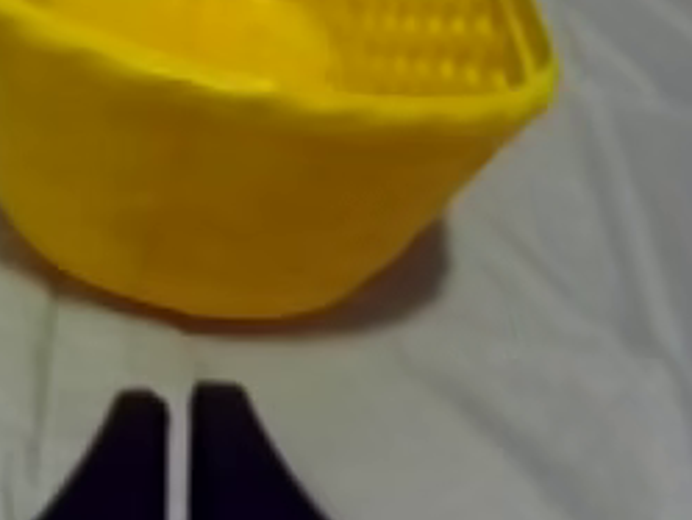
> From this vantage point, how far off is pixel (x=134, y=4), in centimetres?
43.8cm from the camera.
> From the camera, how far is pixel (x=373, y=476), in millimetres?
The camera is 329mm from pixel (x=373, y=476).
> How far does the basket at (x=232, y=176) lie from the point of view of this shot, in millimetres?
About 286mm.
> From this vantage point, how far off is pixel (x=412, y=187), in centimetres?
Looks like 30.6cm.
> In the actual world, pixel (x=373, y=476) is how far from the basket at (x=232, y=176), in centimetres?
Approximately 10.6cm.
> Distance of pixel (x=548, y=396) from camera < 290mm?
No
